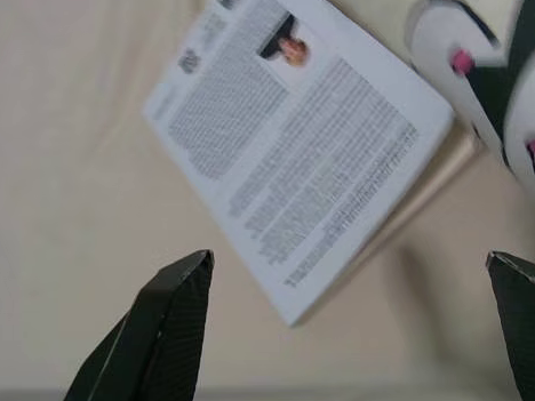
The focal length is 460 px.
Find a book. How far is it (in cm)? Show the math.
Pixel: (297, 137)
Edges: (209, 208), (361, 28)
Size in the image = √((361 − 209)² + (208 − 28)²) = 236 px
True size ≈ 12.5 cm
Depth = focal length × true size ÷ size in the image = 460 × 12.5 ÷ 236 = 24.4 cm
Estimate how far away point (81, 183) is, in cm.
32.7
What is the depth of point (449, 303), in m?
0.192
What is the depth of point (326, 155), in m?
0.229
